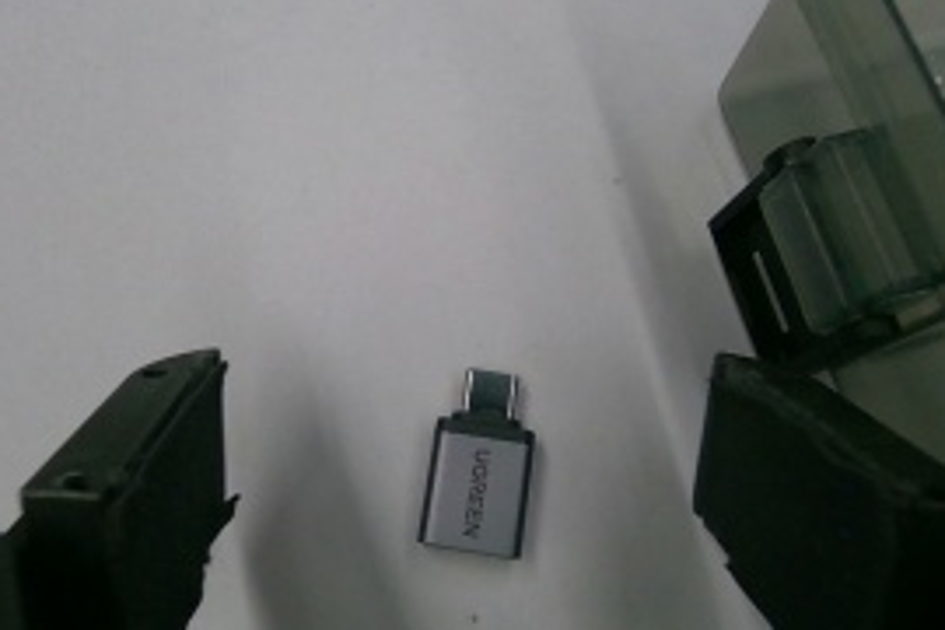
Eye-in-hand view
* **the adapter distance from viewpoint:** 11 centimetres
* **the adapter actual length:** 3 centimetres
